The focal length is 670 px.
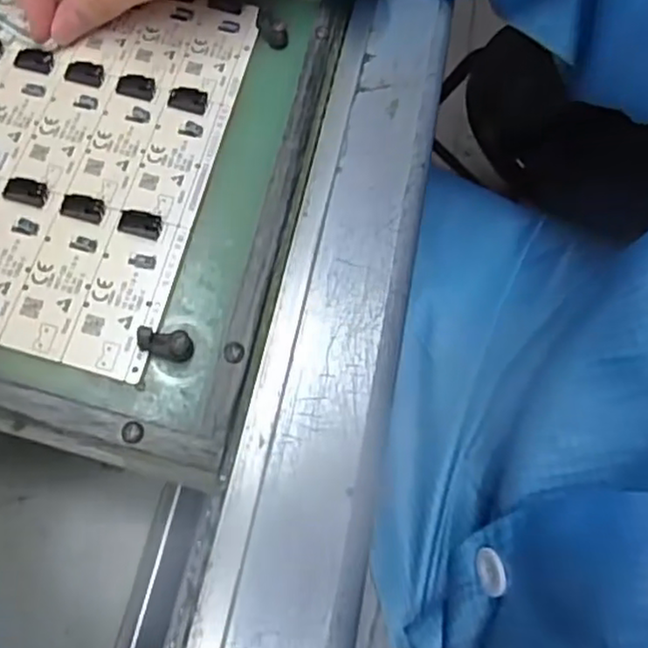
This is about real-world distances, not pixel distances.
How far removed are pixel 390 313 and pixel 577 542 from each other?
0.112 m

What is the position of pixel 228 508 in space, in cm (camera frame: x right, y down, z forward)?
(-3.3, 5.9, 23.0)

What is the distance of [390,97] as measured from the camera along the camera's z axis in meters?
0.295

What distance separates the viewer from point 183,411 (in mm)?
241

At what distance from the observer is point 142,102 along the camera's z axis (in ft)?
0.913

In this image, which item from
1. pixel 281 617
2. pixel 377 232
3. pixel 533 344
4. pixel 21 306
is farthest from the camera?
pixel 533 344

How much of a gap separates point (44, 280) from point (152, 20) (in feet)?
0.462

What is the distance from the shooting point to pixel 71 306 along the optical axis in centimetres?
24.4

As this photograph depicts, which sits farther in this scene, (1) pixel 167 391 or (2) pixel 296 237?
(2) pixel 296 237

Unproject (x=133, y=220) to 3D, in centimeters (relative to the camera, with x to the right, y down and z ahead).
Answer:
(-7.6, -4.1, 25.7)

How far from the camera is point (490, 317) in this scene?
49.1cm

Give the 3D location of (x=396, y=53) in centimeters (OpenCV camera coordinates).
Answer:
(3.4, -12.6, 30.5)

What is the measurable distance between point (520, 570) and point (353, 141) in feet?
0.641

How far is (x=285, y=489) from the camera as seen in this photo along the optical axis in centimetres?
23.0

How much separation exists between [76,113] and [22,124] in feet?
0.077

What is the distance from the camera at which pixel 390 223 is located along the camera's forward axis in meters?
0.273

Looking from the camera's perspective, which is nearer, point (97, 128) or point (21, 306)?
point (21, 306)

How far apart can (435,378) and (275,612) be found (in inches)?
10.93

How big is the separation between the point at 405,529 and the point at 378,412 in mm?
235

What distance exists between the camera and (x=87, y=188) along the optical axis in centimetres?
26.1

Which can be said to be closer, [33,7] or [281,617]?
[281,617]

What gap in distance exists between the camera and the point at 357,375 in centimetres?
24.8

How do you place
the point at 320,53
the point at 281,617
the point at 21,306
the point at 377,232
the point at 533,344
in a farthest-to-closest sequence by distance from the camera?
the point at 533,344, the point at 320,53, the point at 377,232, the point at 21,306, the point at 281,617
